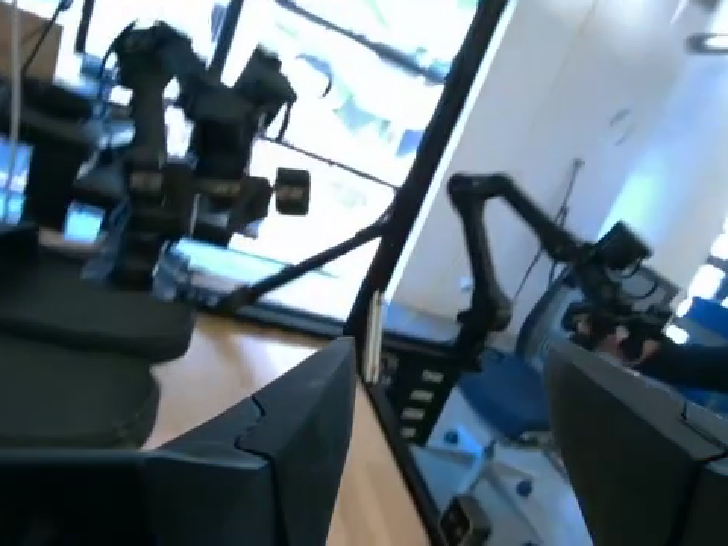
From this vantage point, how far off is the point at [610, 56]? 2.8 meters
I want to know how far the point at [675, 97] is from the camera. 2.9 meters
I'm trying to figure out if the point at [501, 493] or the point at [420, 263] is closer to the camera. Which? the point at [501, 493]
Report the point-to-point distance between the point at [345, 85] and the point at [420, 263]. 1.2 meters
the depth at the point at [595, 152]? 3.0 meters
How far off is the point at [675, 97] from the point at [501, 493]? 2.6 meters
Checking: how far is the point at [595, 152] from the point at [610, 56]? 0.6 meters
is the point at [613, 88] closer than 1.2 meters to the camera no
